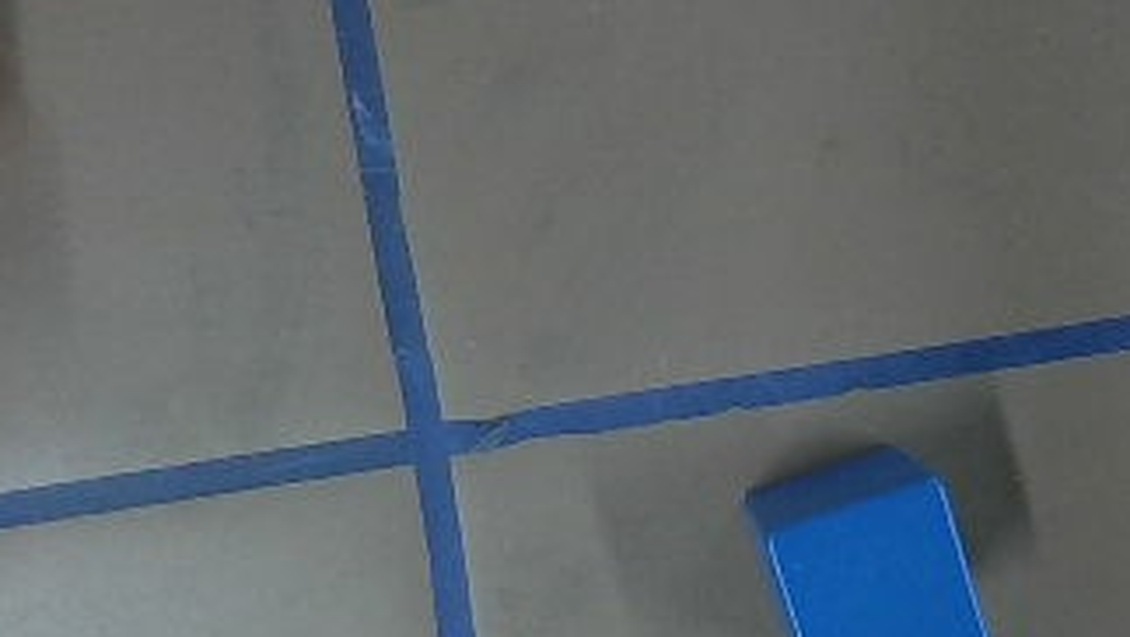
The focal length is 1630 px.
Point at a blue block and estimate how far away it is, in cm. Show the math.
Location: (858, 533)
Endpoints: (780, 598), (960, 540)
Size in the image = sqrt((960 - 780)**2 + (598 - 540)**2) = 189 px
Physical size ~ 4.9 cm
Distance = focal length * physical size / size in the image = 1630 * 4.9 / 189 = 42.3 cm
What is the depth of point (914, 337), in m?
0.464
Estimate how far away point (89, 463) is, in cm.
44.5
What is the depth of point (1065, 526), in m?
0.477
